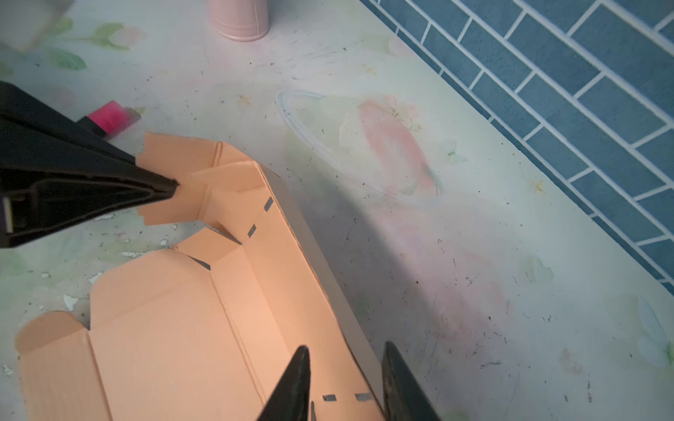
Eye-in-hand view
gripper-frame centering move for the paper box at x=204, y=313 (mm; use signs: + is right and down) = [-135, 94]
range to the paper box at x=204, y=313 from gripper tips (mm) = 195
